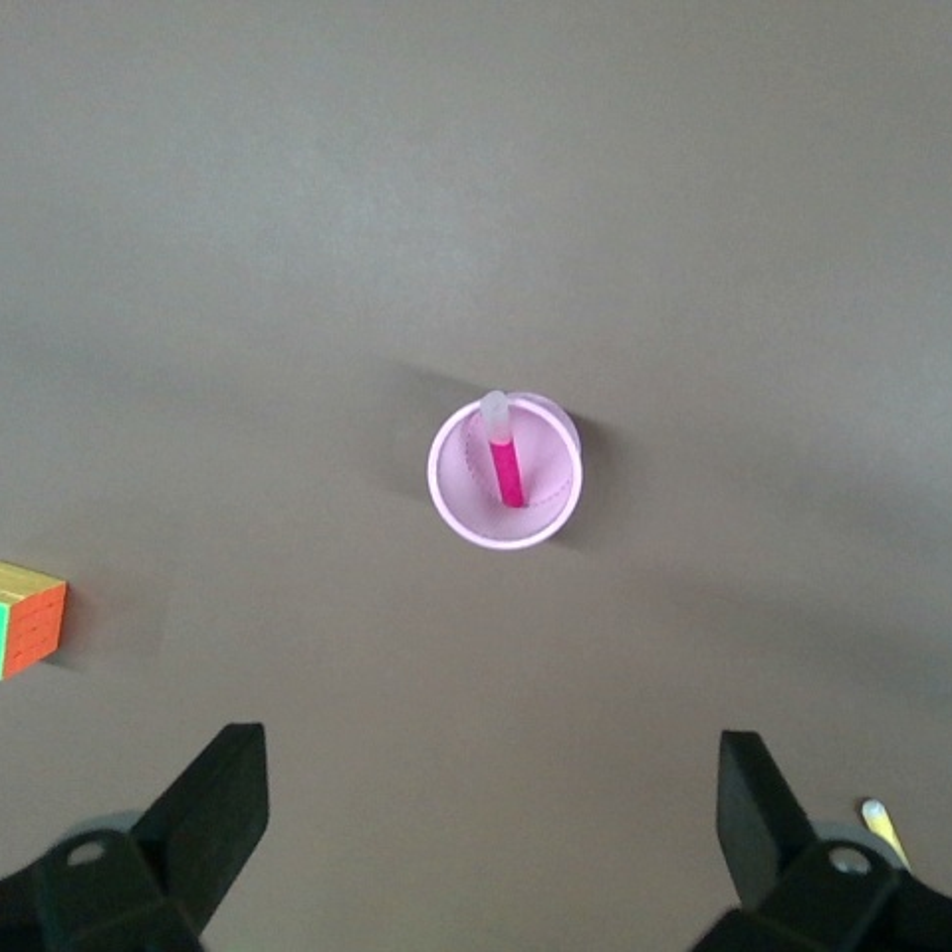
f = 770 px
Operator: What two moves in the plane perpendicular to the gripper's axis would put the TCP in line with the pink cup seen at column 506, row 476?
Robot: 0.5 inches left / 1.5 inches up
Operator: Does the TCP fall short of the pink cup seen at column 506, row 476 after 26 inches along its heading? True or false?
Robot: false
